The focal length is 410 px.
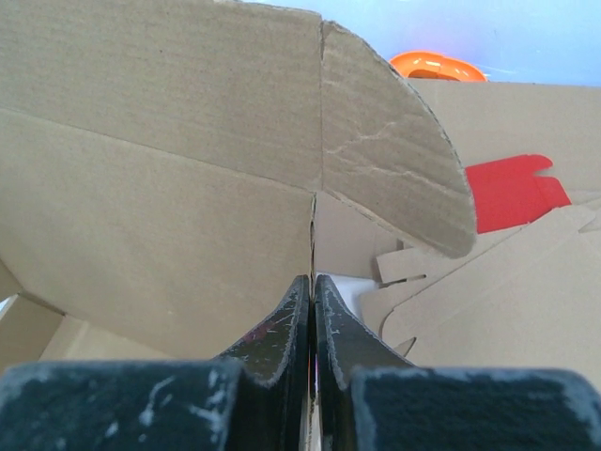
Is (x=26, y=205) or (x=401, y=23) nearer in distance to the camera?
(x=26, y=205)

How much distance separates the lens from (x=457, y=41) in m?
0.472

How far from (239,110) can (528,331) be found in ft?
1.055

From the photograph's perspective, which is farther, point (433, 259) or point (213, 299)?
point (433, 259)

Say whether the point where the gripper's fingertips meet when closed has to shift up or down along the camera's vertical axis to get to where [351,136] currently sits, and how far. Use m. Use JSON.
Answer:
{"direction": "up", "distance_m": 0.046}

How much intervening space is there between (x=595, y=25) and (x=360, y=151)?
0.468 meters

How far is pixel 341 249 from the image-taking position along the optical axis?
0.393 meters

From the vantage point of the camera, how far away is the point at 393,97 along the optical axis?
0.335ft

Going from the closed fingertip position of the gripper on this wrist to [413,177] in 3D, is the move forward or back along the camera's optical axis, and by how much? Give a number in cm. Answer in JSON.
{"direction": "back", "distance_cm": 3.4}

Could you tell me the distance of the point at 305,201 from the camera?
0.139 meters

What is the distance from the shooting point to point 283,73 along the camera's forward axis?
0.108 meters

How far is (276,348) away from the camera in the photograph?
0.083m

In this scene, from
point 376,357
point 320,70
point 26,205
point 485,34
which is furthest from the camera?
point 485,34

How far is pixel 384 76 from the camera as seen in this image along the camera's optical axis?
0.100 meters

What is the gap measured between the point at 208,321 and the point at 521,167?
34.5cm

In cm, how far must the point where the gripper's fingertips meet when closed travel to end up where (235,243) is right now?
4.4

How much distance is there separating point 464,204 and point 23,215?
23.3cm

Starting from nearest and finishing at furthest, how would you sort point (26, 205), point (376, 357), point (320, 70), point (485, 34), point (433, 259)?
point (376, 357) < point (320, 70) < point (26, 205) < point (433, 259) < point (485, 34)

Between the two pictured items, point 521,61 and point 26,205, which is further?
point 521,61

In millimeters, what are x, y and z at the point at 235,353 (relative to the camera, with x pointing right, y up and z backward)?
(-13, -26, -81)

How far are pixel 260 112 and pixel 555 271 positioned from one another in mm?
345

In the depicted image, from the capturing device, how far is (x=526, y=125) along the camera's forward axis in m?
0.433

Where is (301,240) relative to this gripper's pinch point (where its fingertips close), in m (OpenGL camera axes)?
(-0.004, 0.016, -0.007)

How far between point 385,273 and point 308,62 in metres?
0.285

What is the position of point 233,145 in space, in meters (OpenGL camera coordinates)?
(-0.022, 0.026, -0.133)

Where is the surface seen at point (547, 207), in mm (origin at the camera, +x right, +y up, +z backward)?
(244, 18, -383)

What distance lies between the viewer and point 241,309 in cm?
21.8
